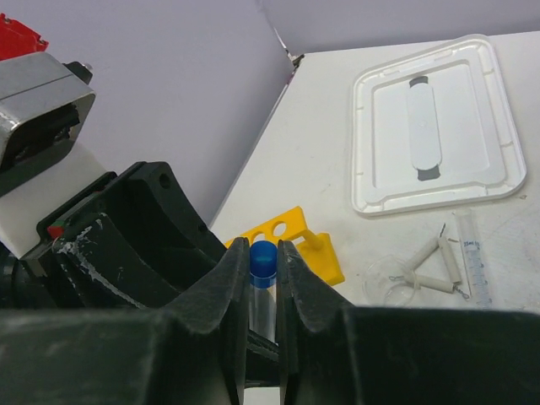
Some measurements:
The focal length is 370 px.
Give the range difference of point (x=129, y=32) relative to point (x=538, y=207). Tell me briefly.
Looks like 5.2 inches.
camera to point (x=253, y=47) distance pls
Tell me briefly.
The camera is 29.2 inches from point (x=253, y=47).
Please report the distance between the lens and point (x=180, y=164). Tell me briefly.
The depth is 25.9 inches.
